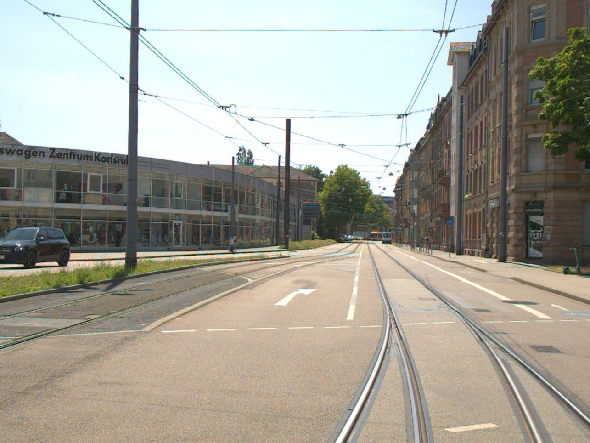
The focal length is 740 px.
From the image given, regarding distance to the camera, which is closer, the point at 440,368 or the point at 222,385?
the point at 222,385

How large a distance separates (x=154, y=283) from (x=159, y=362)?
13.9 meters

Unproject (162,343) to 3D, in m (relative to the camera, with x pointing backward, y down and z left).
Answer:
(-10.16, 1.60, 1.82)

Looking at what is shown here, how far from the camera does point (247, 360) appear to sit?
9.16 m

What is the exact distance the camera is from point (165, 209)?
61.7 meters

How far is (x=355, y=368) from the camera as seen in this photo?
886 centimetres

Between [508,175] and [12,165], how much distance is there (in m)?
34.6

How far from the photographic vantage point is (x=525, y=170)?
140 ft

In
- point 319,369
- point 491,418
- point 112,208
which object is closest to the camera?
point 491,418

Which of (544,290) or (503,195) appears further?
(503,195)

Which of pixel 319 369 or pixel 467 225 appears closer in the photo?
pixel 319 369

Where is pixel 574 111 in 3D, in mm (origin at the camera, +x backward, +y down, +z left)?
(-31959, -4427, -11851)

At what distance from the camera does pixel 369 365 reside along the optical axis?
9.11 meters

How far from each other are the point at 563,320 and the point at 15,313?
10860mm

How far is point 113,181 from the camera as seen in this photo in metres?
60.3

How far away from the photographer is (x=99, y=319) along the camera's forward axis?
13.0m

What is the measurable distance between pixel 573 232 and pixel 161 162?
3352 cm

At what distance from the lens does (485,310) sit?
54.6 ft

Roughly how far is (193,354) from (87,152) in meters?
48.8

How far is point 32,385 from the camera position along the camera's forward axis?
23.1ft

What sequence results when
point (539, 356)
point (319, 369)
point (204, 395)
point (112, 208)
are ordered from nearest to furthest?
point (204, 395)
point (319, 369)
point (539, 356)
point (112, 208)

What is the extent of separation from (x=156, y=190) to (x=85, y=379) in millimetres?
60067

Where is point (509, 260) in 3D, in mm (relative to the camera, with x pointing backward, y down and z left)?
(-43731, 2173, -12555)
